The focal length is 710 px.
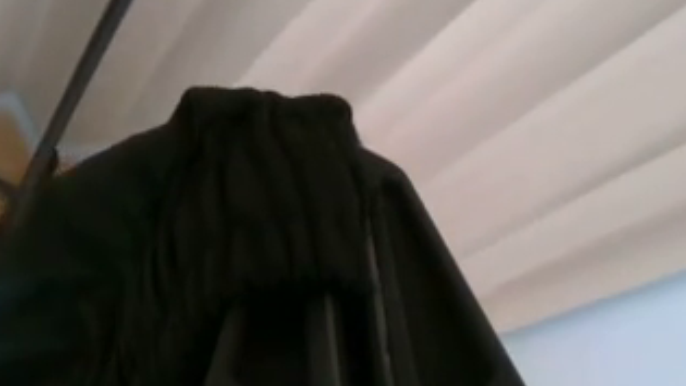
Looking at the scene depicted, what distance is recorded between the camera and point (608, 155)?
1064 millimetres

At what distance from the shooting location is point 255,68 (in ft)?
3.462

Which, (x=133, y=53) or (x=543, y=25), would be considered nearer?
(x=543, y=25)

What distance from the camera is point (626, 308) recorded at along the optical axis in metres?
1.270

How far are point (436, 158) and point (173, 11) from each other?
0.470 m

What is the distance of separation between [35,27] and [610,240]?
104.1cm

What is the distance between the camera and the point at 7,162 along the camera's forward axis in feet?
4.219

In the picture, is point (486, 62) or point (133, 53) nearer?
point (486, 62)

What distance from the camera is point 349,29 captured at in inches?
39.55

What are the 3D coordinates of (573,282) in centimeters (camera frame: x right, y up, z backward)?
(41.7, -16.3, -132.4)

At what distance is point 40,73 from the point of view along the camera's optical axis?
48.81 inches

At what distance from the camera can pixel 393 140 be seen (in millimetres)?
1141

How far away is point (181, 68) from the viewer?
3.791 ft

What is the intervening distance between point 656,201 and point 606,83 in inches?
10.70

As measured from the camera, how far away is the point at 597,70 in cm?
93.5

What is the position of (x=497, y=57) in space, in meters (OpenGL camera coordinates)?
(0.203, 0.178, -0.959)

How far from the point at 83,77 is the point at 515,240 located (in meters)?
0.794

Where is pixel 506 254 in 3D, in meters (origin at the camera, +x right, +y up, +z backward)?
(0.297, -0.112, -1.325)

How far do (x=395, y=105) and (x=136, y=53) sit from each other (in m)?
0.432

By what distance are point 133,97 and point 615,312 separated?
942mm
